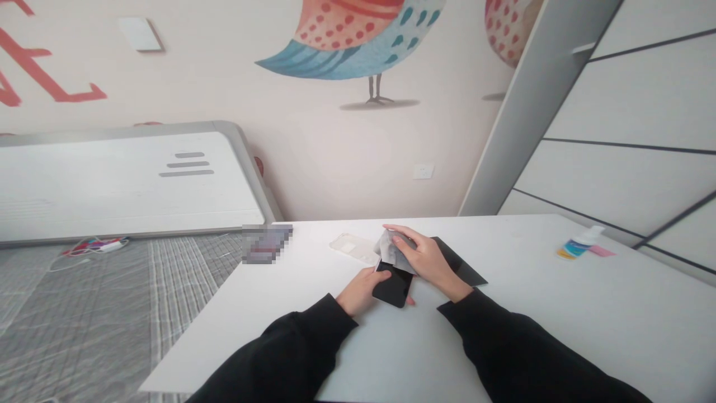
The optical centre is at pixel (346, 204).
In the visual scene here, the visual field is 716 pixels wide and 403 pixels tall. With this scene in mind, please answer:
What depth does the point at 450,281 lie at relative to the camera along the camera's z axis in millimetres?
262

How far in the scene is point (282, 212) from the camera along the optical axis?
0.972 meters

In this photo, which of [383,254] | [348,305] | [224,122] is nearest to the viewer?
[348,305]

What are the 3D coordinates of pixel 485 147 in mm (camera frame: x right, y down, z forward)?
(603, -329, 771)

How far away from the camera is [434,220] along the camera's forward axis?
0.562 m

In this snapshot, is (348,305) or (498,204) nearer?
(348,305)

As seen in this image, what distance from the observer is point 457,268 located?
0.374m

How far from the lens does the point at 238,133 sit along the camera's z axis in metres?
0.617

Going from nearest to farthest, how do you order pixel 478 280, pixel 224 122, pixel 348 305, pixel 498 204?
pixel 348 305, pixel 478 280, pixel 224 122, pixel 498 204

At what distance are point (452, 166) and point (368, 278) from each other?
0.848 m

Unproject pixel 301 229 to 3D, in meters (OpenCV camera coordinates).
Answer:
(-0.141, 0.105, 0.558)

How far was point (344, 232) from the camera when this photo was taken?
52.5 centimetres

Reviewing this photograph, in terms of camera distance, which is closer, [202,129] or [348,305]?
[348,305]

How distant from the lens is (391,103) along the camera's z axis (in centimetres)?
68.3

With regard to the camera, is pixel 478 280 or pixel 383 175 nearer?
pixel 478 280

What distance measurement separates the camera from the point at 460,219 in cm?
55.6

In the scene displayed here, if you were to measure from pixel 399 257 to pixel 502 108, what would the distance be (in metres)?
0.873

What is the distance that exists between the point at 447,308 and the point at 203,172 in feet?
2.869

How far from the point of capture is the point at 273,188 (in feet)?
2.877

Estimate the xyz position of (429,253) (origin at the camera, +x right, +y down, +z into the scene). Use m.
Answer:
(0.131, 0.104, 0.282)

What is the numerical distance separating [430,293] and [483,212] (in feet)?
2.520

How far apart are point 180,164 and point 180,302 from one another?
0.611m

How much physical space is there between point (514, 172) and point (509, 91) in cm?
38.6
